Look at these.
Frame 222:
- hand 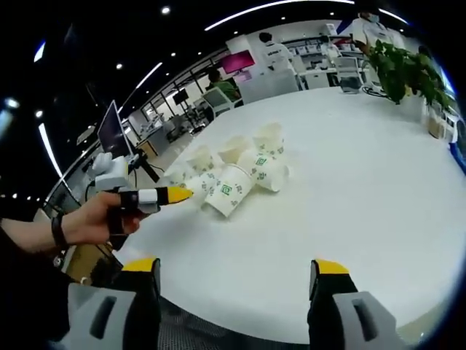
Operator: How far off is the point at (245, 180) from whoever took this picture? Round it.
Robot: 26 cm
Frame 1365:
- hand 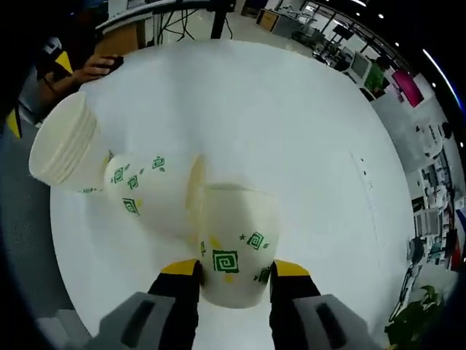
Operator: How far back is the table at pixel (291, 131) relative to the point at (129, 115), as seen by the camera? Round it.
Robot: 6 cm
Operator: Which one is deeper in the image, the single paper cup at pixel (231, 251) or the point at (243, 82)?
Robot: the point at (243, 82)
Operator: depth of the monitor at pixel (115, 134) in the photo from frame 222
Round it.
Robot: 44 cm
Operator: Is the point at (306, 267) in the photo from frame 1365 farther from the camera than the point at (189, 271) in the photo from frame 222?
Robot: no
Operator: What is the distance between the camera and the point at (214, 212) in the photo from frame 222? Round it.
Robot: 31 cm
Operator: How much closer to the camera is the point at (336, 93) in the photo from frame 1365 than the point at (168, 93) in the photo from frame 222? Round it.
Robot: 413 cm
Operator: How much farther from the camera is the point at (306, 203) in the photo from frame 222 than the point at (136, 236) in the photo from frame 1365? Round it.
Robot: 10 cm
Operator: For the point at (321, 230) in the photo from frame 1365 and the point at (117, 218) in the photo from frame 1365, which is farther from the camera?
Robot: the point at (321, 230) in the photo from frame 1365
